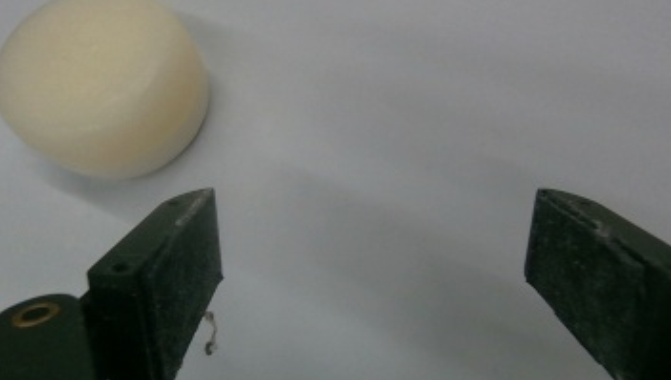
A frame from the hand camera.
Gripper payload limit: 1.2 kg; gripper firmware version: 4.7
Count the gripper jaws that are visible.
There are two gripper jaws visible.

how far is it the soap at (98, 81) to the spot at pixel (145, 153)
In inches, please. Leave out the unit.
1.0

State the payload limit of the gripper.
1.2 kg

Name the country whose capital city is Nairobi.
Nairobi is the capital of Kenya.

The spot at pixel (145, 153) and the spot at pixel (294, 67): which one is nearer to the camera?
spot at pixel (145, 153)

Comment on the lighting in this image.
The lighting is dim and soft, with faint shadows on the pale surface.

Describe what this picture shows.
Two dark gripper jaws are held open above a pale whitish surface, with a smooth, rounded cream-coloured object at the upper left.

